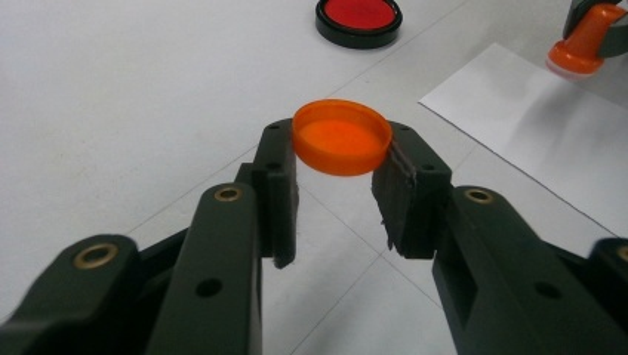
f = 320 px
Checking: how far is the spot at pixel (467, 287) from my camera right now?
That's 7.5 centimeters.
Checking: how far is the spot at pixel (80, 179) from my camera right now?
That's 16.4 centimeters.
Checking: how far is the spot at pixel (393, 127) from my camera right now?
That's 11.0 centimeters.
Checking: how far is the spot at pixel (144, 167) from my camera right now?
That's 17.0 centimeters.
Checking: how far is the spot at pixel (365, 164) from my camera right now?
That's 9.9 centimeters.
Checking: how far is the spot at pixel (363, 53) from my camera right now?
That's 24.0 centimeters.
